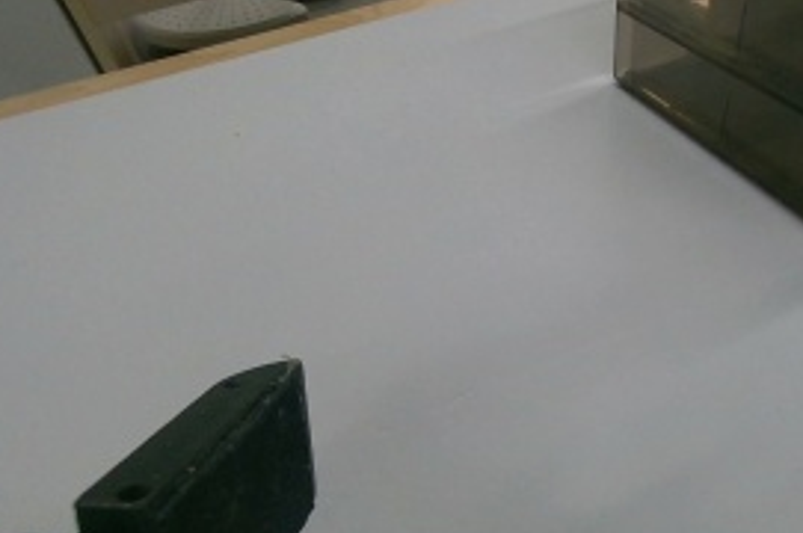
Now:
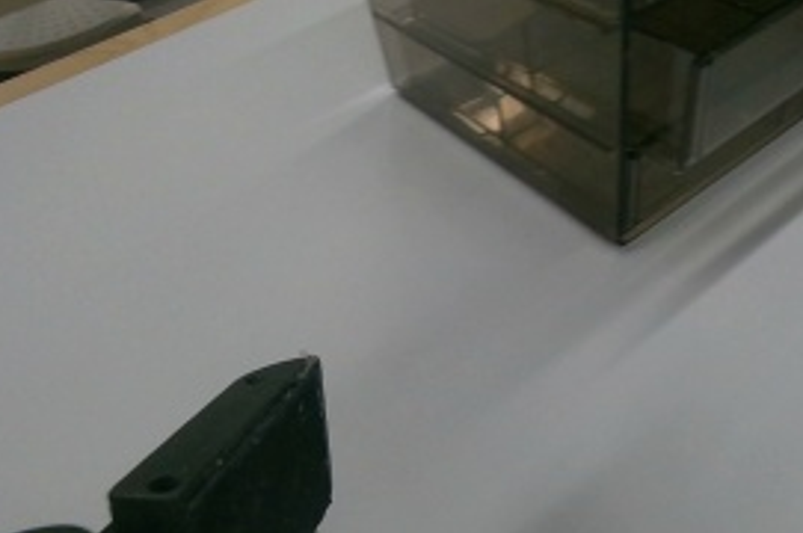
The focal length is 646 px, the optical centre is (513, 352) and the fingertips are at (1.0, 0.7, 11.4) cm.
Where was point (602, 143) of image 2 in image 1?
out of view
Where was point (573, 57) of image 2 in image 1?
out of view
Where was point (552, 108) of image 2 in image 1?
[799, 99]
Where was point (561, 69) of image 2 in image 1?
out of view
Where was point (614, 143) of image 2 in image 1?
out of view
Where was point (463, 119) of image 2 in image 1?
[687, 111]
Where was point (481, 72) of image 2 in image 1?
[726, 64]
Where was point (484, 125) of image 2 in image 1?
[710, 117]
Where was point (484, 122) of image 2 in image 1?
[711, 114]
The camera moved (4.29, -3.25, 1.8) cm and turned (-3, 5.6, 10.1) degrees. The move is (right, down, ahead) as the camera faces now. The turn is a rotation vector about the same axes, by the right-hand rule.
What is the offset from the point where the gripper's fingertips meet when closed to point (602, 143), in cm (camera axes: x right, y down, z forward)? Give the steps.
In image 1: out of view, so can't triangulate
Estimated depth ≈ 17.9 cm
Right of the camera = (x - centre x) × depth / focal length = (602 - 513) × 17.9 / 646 = 2.5 cm
Down from the camera = (y - centre y) × depth / focal length = (143 - 352) × 17.9 / 646 = -5.8 cm
Offset = (right, down, depth) - fingertips = (2.5, -5.8, 17.9) - (1.0, 0.7, 11.4) = (1.5, -6.5, 6.5) cm
Is that point where the fingertips would close? no
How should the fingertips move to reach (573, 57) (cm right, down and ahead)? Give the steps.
In image 1: out of view, so can't triangulate
Estimated depth ≈ 16.7 cm
Right of the camera = (x - centre x) × depth / focal length = (573 - 513) × 16.7 / 646 = 1.6 cm
Down from the camera = (y - centre y) × depth / focal length = (57 - 352) × 16.7 / 646 = -7.6 cm
Offset = (right, down, depth) - fingertips = (1.6, -7.6, 16.7) - (1.0, 0.7, 11.4) = (0.6, -8.3, 5.3) cm
Is that point where the fingertips would close? no
